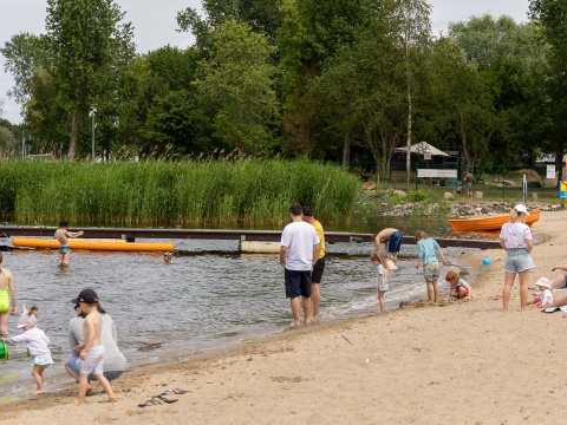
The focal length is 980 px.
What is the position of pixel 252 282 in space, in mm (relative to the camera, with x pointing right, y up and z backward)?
(-768, -1727, -24127)

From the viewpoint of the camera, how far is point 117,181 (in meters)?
36.1

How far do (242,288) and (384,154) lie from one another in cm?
4472

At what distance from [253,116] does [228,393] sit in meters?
63.5

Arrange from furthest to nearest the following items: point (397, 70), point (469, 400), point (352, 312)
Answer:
point (397, 70)
point (352, 312)
point (469, 400)

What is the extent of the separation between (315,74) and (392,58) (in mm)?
13047

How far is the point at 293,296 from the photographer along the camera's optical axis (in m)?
16.3

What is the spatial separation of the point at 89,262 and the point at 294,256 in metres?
13.0

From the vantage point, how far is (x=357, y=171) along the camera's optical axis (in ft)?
223

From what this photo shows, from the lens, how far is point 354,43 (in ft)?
227

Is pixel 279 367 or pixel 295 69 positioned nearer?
pixel 279 367

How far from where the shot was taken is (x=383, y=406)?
9858 mm

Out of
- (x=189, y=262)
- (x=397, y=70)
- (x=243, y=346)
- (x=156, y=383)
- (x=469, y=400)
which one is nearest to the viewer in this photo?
(x=469, y=400)

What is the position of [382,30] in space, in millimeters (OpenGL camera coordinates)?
(6451, 11936, -64081)

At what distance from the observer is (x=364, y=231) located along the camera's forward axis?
120ft

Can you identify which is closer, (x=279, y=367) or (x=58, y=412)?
(x=58, y=412)

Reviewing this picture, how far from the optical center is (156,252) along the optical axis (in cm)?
2989

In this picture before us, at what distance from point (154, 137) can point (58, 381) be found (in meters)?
65.5

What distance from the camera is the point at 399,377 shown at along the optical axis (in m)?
11.2

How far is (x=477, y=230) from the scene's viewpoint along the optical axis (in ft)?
124

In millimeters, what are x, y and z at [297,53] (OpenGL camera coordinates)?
(1051, 12283, -75868)

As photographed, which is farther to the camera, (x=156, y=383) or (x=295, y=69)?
(x=295, y=69)

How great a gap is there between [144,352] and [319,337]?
9.17ft
